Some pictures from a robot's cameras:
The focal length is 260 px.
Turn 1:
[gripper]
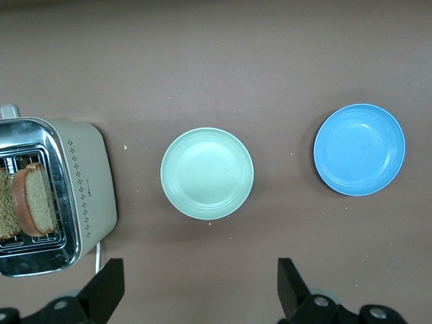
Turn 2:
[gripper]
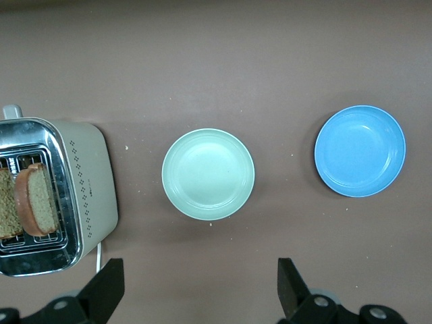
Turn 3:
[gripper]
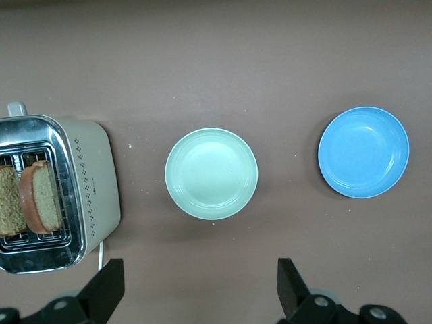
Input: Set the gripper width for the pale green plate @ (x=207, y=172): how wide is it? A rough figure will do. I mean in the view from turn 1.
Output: Maybe 20 centimetres.
